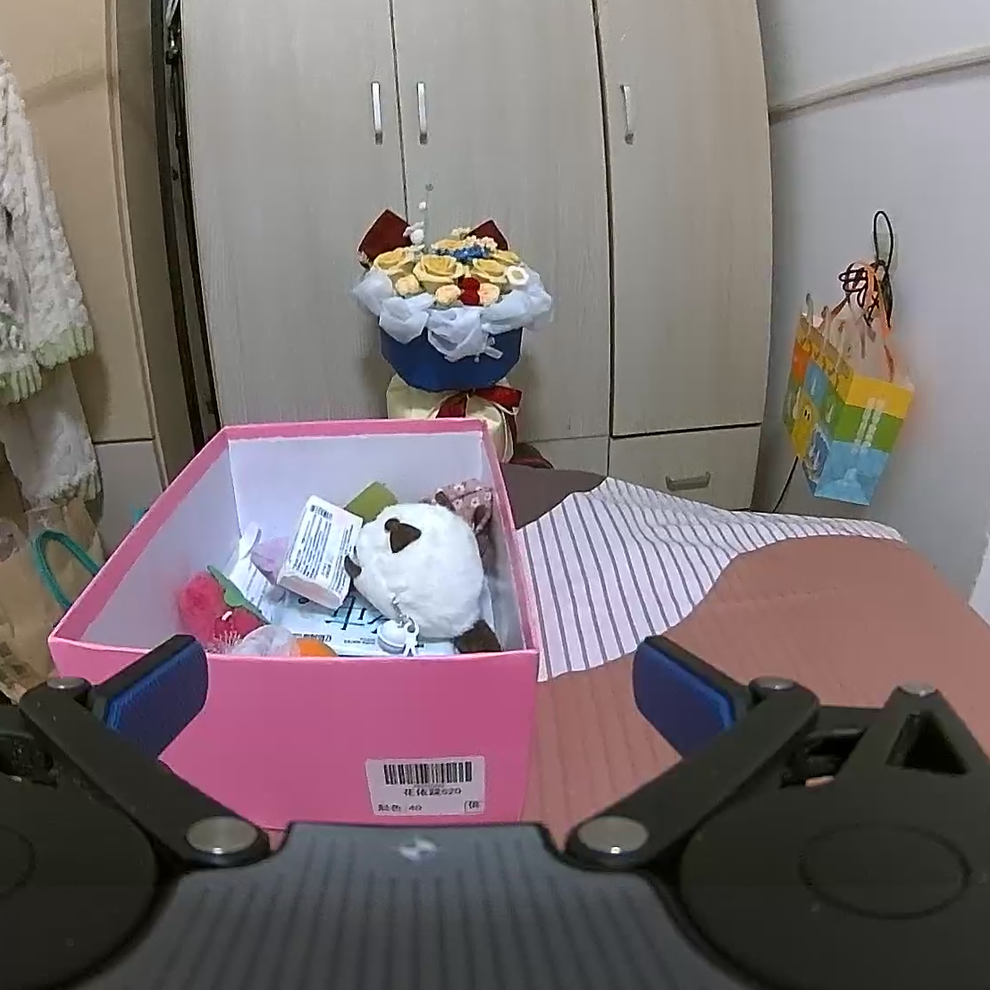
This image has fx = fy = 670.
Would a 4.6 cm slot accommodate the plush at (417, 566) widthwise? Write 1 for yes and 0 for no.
0
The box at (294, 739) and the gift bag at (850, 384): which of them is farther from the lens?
gift bag
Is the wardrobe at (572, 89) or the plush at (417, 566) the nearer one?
plush
